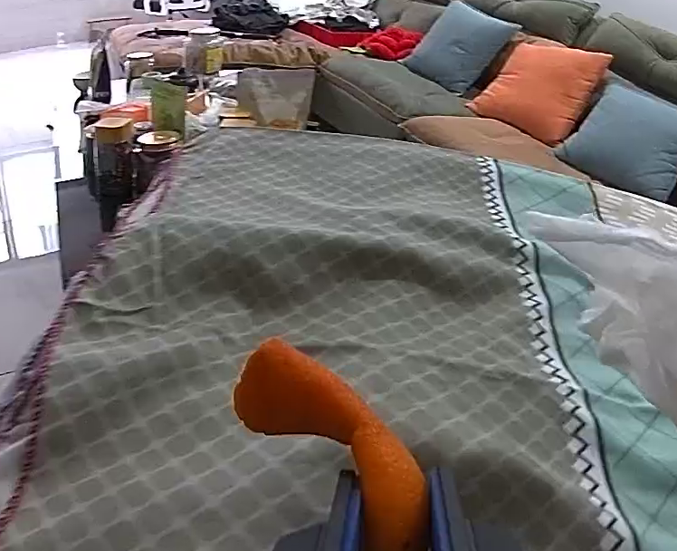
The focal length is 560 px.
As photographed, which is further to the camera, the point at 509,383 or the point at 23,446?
the point at 509,383

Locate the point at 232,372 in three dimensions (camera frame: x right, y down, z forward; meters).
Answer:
(-0.041, 0.036, 0.209)

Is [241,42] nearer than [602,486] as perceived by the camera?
No

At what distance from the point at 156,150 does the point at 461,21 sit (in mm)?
1594

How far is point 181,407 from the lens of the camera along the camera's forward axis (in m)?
0.190

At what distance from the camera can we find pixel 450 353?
0.764ft

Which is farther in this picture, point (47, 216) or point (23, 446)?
point (47, 216)

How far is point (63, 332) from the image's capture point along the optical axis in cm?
20.0

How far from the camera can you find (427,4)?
2477 millimetres

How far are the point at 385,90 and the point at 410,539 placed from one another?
1.975 metres

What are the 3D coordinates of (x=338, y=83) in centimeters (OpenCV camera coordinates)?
(-1.1, -76.1, 212.8)

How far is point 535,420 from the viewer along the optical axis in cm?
20.9

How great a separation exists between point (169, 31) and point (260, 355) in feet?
8.525

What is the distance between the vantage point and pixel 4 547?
12.9cm

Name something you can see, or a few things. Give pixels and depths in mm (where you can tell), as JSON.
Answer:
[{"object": "long green sofa", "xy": [578, 42]}, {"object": "checked tablecloth", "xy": [306, 285], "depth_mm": 259}, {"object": "curved orange peel", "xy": [348, 439], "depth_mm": 119}]

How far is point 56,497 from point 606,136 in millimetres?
1707

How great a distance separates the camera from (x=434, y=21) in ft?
7.805

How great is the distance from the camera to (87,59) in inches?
140.66
